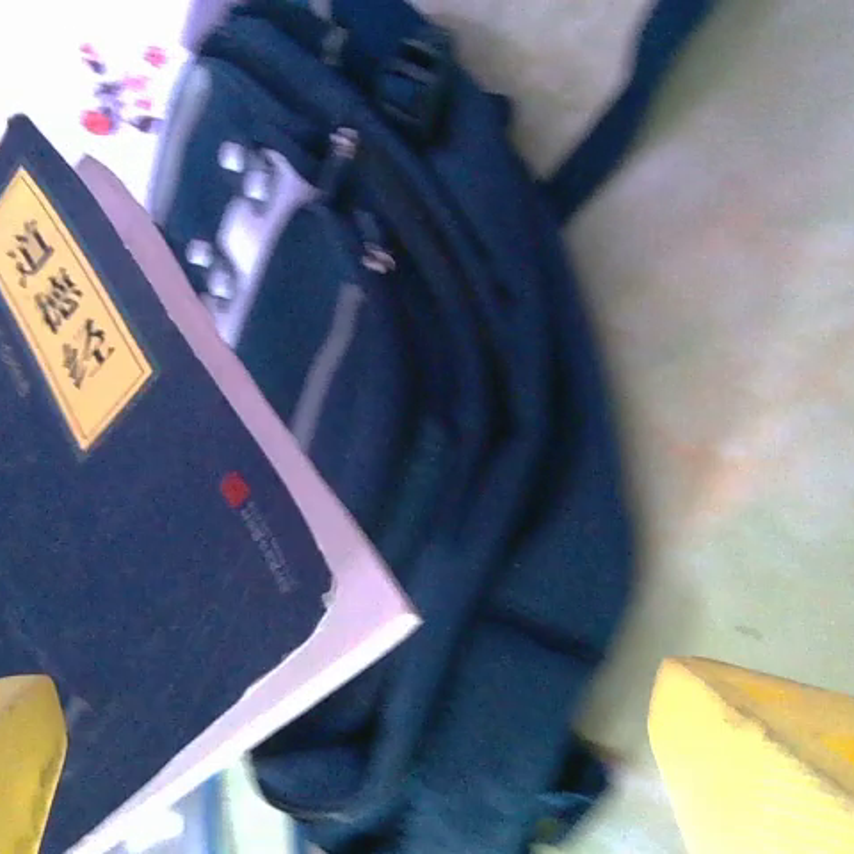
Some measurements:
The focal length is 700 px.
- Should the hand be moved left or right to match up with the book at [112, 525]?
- Left
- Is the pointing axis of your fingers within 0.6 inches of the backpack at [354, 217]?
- No
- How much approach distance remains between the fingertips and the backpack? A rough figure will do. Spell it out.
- Nine inches
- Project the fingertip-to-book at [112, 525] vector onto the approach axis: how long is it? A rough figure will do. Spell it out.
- Three inches
